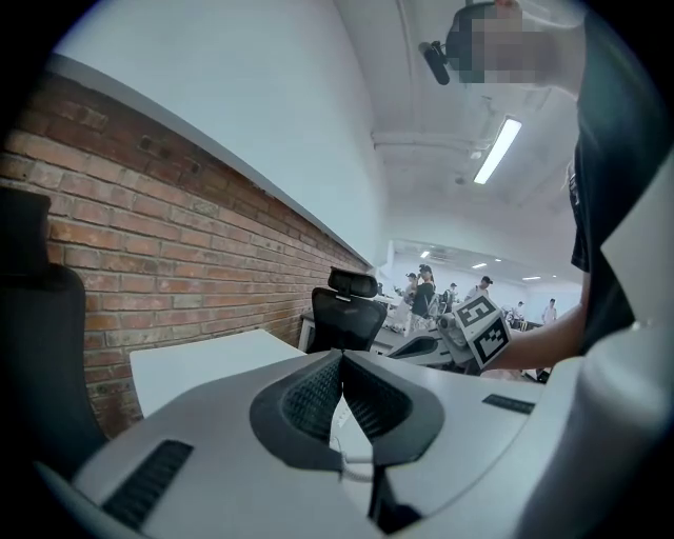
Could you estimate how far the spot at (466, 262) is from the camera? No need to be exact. Around 422 centimeters.
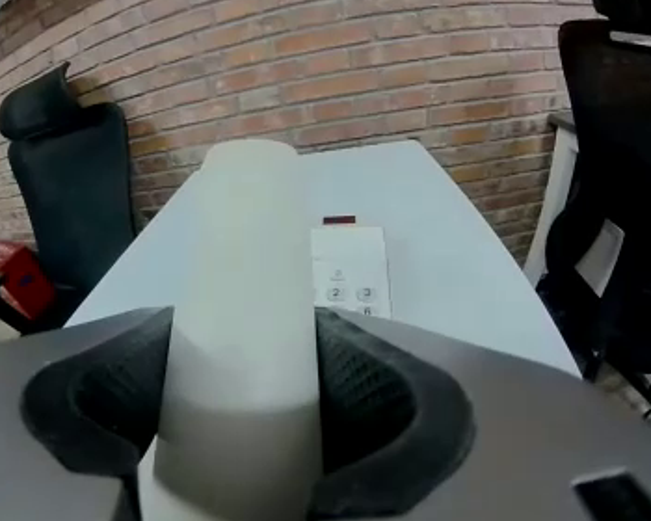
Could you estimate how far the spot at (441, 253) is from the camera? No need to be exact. Around 39 centimeters.
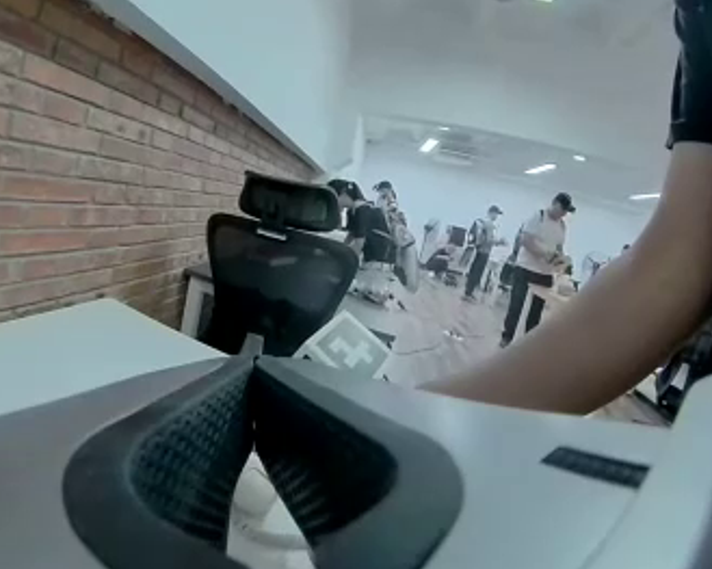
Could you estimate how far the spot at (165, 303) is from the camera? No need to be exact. Around 110 centimeters.
